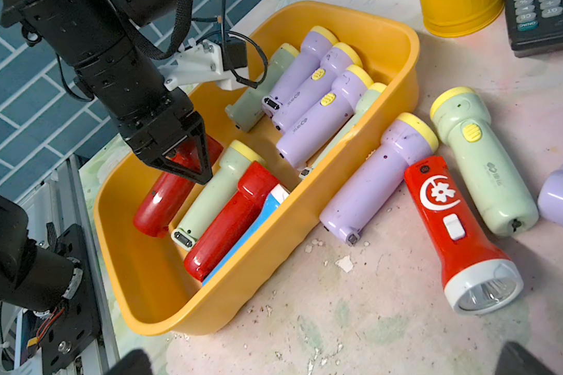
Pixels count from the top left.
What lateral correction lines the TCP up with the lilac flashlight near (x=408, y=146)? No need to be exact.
8cm right
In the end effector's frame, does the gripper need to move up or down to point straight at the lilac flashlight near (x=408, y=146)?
down
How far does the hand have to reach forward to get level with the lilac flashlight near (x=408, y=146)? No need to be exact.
22cm
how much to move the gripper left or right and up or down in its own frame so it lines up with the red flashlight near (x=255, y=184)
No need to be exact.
6cm left, 9cm down
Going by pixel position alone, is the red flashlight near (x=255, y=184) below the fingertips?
no
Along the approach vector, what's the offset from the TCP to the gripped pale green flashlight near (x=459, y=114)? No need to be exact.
22cm
